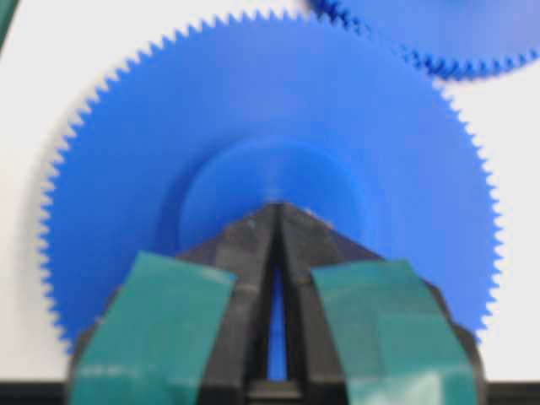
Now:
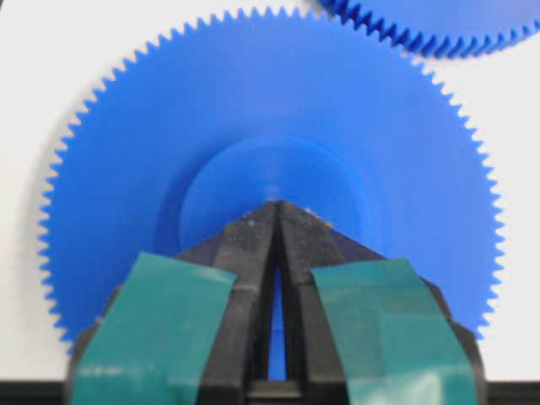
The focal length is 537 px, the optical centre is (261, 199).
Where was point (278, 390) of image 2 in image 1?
on the gripper
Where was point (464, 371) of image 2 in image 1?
on the gripper
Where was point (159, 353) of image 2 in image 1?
on the gripper
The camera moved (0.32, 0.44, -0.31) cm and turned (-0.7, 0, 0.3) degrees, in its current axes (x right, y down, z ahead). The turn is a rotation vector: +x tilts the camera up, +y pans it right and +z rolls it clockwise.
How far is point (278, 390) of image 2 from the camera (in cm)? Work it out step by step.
In image 1: it moves with the camera, so can't triangulate
Depth by eye ~ 7.3 cm
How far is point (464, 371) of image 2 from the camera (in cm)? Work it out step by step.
In image 1: it moves with the camera, so can't triangulate
Depth by eye ~ 6.4 cm
